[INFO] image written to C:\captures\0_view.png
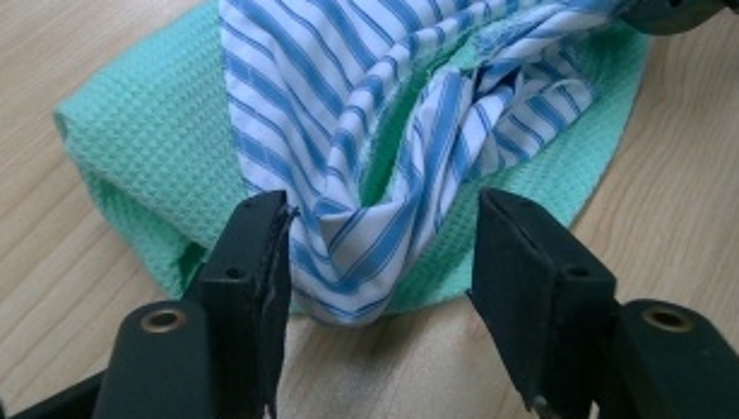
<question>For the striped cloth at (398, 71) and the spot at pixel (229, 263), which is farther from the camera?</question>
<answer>The striped cloth at (398, 71)</answer>
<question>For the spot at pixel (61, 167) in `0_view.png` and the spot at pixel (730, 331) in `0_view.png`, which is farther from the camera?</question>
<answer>The spot at pixel (61, 167) in `0_view.png`</answer>
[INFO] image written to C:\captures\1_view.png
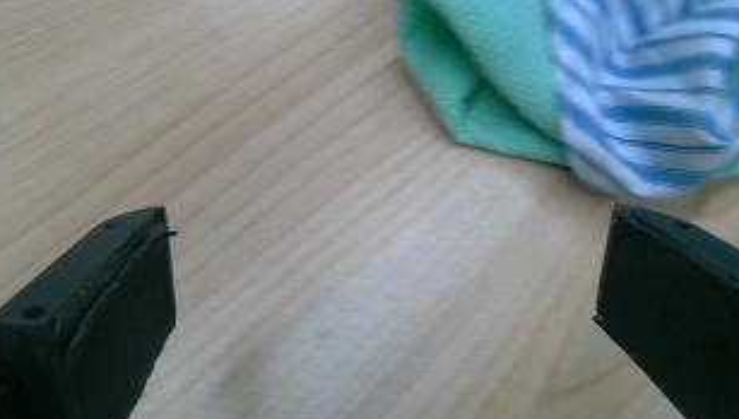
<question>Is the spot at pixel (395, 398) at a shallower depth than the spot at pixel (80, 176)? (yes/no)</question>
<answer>Yes</answer>
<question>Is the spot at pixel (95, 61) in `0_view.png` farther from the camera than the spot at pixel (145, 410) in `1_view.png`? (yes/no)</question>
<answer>Yes</answer>
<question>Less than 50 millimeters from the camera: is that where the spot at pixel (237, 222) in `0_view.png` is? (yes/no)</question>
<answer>No</answer>
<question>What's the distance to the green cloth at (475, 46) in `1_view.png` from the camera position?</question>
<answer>~151 millimeters</answer>
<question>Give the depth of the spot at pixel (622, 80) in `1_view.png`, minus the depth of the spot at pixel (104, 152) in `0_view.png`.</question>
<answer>49 millimeters</answer>
